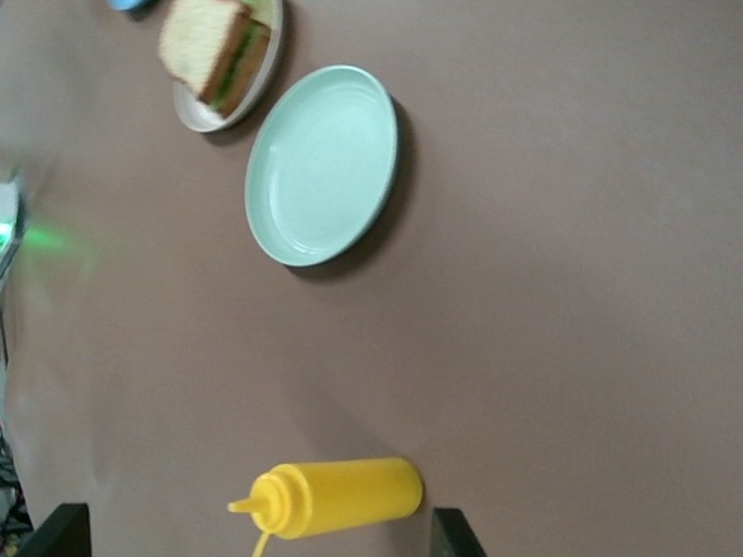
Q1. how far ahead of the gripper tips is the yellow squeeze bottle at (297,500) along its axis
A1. Around 198 mm.

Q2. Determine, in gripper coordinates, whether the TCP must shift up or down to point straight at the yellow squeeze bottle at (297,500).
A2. Down.

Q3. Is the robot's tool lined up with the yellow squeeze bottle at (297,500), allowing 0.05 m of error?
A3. No.

